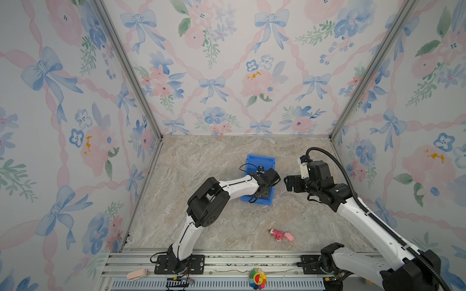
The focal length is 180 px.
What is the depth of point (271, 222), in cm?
87.1
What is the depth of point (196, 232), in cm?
58.9
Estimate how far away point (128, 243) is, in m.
0.82
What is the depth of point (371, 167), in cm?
91.6
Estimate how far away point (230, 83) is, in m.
0.97
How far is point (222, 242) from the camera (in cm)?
81.5
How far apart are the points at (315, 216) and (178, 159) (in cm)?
82.1
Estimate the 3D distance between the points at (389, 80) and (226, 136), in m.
0.88
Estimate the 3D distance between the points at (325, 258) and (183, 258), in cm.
51.2
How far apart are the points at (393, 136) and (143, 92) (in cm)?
124.5
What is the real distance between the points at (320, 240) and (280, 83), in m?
0.80
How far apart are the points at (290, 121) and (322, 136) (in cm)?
27.0
